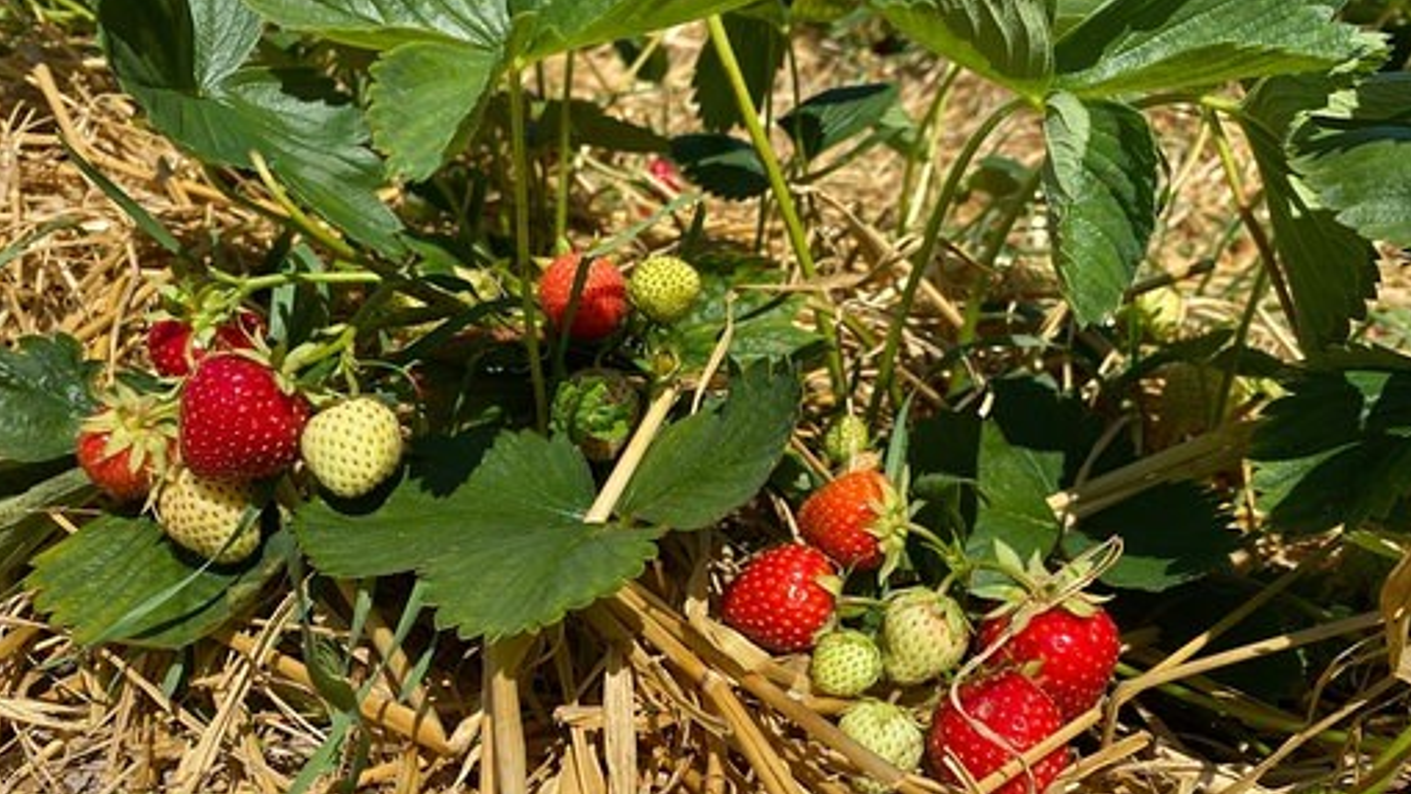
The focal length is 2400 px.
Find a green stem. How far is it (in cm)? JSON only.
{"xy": [778, 195], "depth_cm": 63.5}
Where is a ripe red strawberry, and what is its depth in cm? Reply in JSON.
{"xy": [997, 734], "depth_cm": 56.0}
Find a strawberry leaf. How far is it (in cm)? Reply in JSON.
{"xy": [485, 532], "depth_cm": 56.9}
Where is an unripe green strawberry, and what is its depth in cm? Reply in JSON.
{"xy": [208, 515], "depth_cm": 58.3}
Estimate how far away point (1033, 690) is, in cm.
56.5
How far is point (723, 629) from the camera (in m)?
0.585
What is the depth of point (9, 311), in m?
0.704
